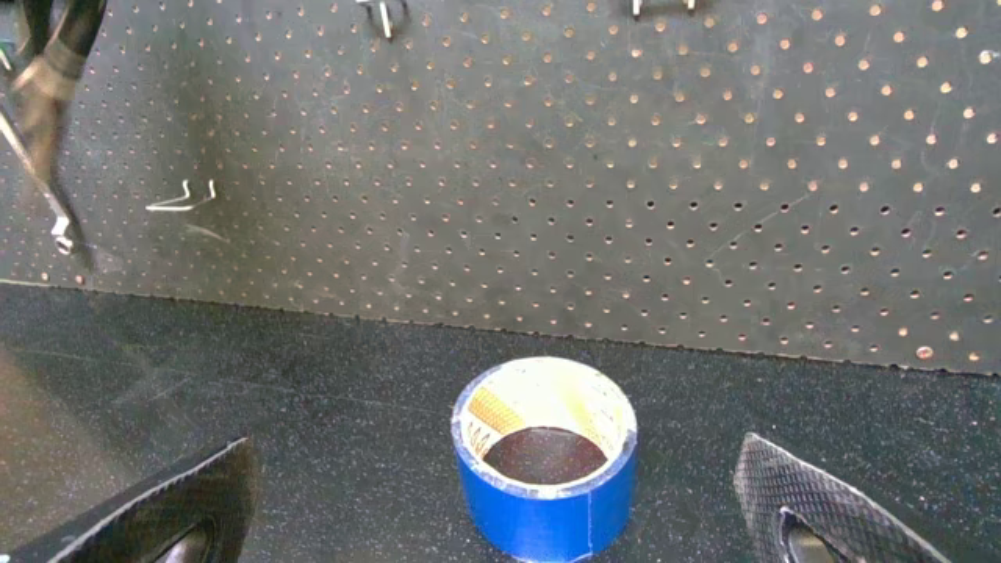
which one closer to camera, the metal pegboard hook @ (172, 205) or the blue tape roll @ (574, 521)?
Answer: the blue tape roll
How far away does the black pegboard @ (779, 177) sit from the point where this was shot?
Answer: about 306 mm
